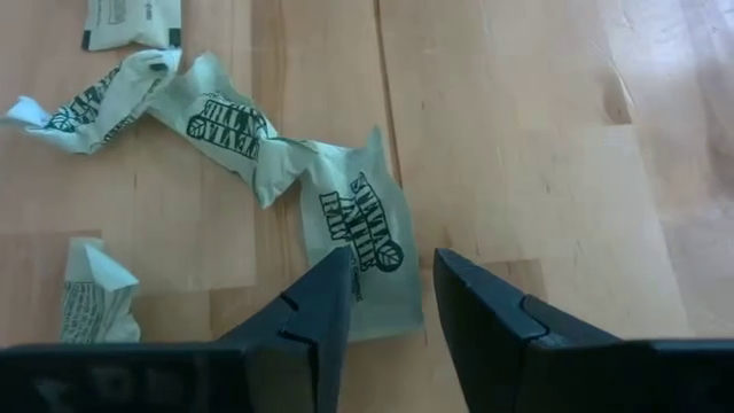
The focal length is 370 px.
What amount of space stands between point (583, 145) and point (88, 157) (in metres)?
0.16

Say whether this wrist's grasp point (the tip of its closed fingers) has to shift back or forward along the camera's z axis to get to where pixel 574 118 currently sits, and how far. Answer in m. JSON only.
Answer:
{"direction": "forward", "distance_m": 0.020}

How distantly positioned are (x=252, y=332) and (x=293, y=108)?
80 mm

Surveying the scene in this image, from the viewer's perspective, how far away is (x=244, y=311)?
0.11 m

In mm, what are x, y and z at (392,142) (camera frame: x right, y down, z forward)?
(9, -20, 121)

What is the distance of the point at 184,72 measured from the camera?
12.1 centimetres

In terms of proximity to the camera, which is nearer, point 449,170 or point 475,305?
point 475,305

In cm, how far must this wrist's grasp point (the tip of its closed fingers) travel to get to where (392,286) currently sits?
0.6

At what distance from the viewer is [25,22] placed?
4.73 inches

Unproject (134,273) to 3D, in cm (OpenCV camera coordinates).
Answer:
(-6.5, 2.0, 10.6)

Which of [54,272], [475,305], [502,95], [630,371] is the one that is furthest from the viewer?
[502,95]

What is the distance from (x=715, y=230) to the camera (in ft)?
0.41

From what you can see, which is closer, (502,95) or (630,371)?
(630,371)

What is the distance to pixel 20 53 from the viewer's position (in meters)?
0.12

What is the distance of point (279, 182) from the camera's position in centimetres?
10.3

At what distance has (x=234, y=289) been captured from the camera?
4.22 inches

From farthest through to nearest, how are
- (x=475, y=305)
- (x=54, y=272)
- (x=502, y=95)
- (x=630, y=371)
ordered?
(x=502, y=95), (x=54, y=272), (x=475, y=305), (x=630, y=371)

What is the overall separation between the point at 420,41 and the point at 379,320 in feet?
0.31

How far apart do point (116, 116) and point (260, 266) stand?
60 mm

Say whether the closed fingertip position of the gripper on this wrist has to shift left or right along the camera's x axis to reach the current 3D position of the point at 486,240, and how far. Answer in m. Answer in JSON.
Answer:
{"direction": "right", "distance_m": 0.028}

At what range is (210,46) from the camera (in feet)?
0.41

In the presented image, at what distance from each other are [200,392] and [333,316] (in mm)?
37

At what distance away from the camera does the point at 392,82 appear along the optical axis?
12.6cm

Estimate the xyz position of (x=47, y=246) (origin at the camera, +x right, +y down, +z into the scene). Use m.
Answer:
(-0.090, 0.012, 0.106)

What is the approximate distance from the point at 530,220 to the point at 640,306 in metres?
0.04

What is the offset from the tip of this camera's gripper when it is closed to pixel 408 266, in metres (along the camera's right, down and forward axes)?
(0.002, 0.000, 0.001)

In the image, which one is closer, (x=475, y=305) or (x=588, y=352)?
(x=588, y=352)
